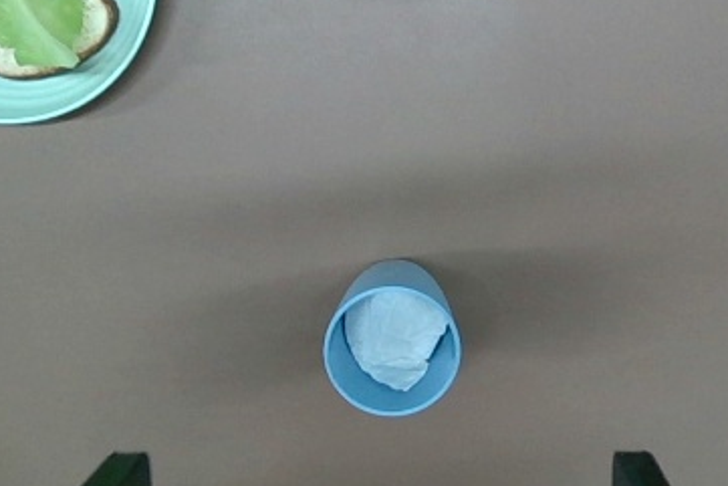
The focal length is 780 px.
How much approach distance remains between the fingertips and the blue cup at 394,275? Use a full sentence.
The forward distance from the fingertips along the gripper's axis to the blue cup at 394,275 is 33.8 cm.
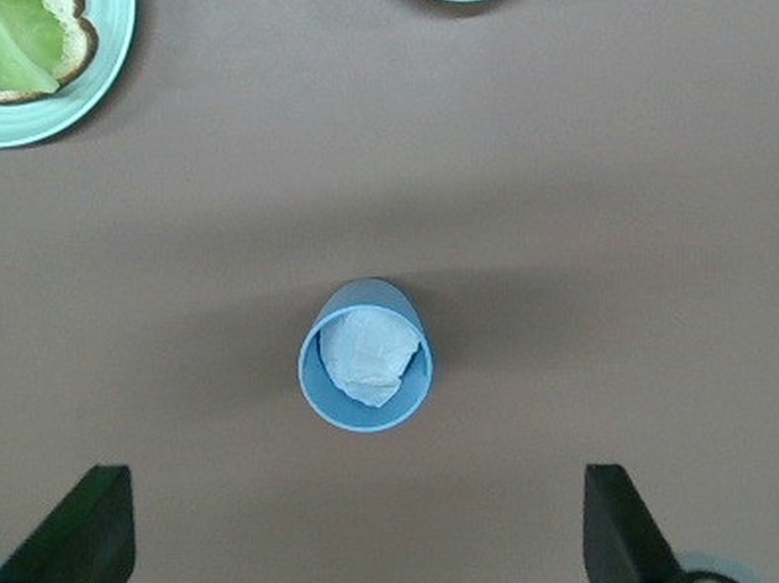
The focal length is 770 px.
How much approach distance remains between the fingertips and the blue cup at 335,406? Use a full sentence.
The forward distance from the fingertips along the gripper's axis to the blue cup at 335,406 is 31.0 cm.
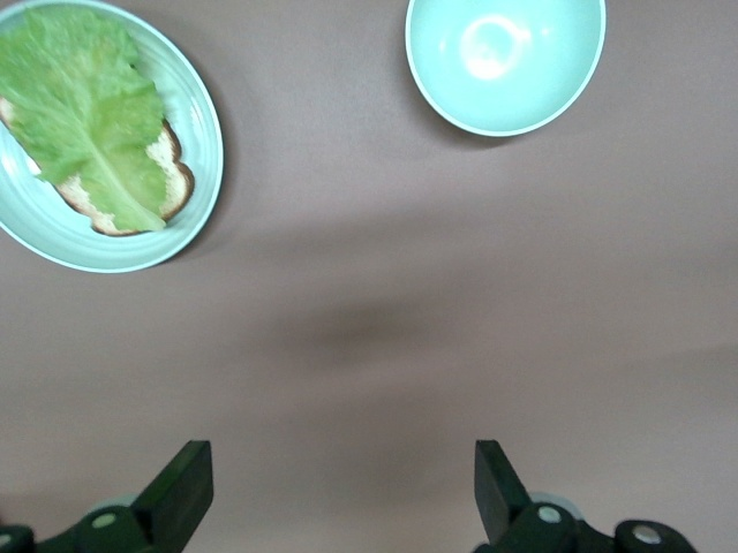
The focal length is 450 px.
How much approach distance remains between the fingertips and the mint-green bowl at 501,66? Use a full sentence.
The forward distance from the fingertips along the gripper's axis to the mint-green bowl at 501,66 is 19.7 cm.
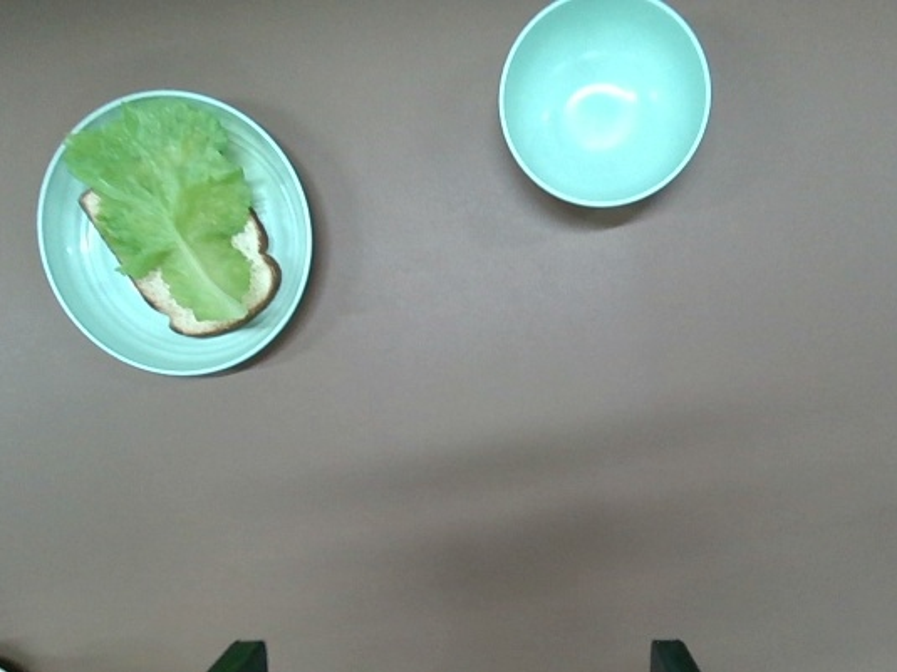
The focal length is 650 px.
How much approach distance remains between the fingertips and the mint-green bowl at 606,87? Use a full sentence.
The forward distance from the fingertips along the gripper's axis to the mint-green bowl at 606,87 is 30.7 cm.
